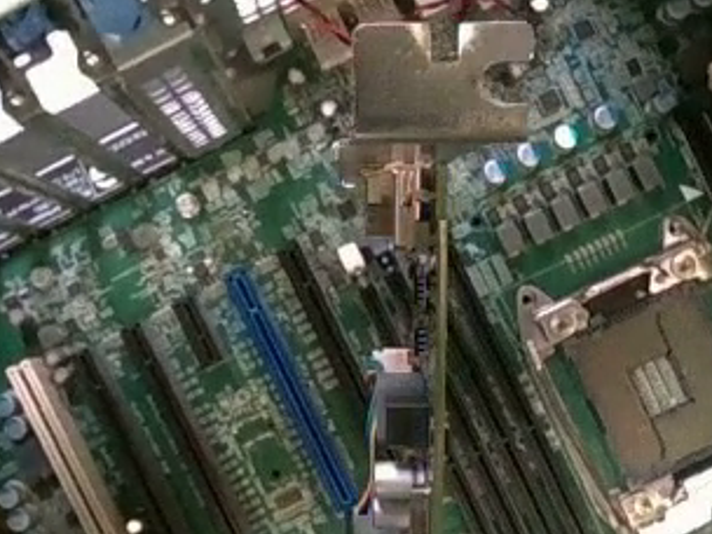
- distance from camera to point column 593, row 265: 325 mm
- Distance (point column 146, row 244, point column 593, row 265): 157 mm
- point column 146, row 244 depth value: 327 mm
